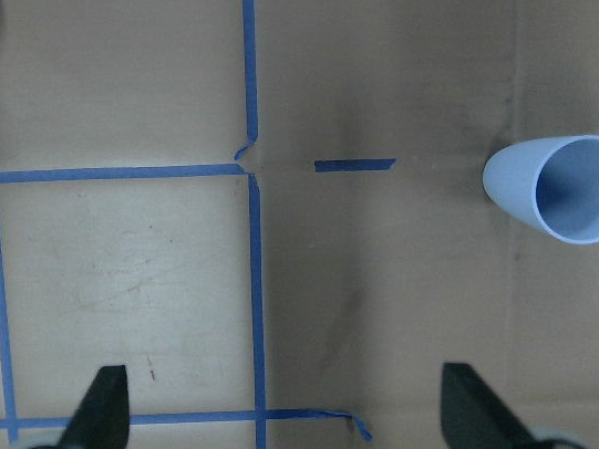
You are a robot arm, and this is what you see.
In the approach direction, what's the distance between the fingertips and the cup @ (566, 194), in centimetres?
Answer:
About 28.0 centimetres along the axis.
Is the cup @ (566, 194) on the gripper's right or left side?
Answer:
Easy: right.
